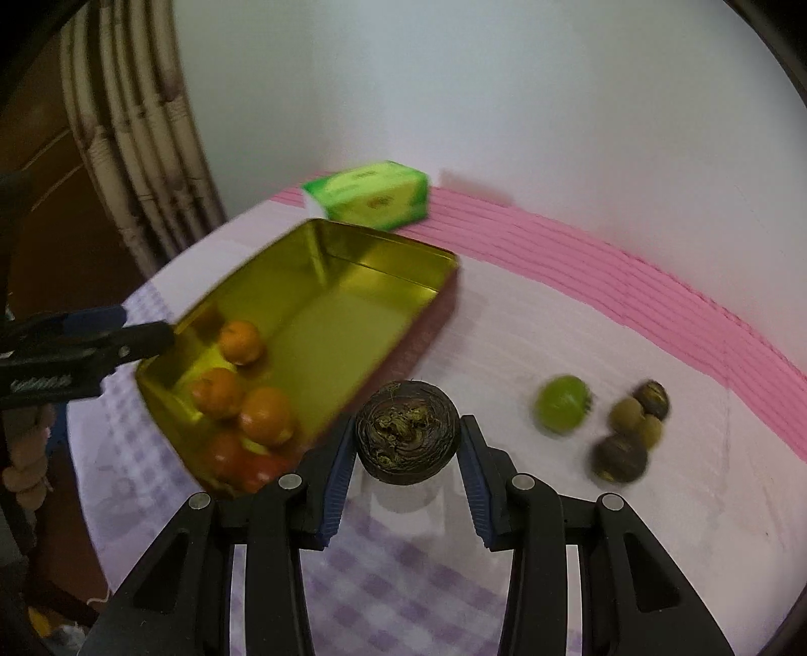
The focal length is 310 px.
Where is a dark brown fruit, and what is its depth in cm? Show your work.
Position in the image: (407, 427)
Edges: (355, 432), (459, 432)
Size in the image = 459 - 355 = 104 px
Actual size: about 3.7 cm
Distance from the camera = focal length * actual size / size in the image = 310 * 3.7 / 104 = 11.0 cm
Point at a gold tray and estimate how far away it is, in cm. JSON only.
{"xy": [346, 306], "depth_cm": 27.4}
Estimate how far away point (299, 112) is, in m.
0.476
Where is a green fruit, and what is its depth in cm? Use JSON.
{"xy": [564, 399], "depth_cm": 17.0}
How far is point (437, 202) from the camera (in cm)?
40.6
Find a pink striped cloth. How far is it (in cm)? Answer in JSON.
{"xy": [645, 299], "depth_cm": 26.0}
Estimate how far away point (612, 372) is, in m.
0.210
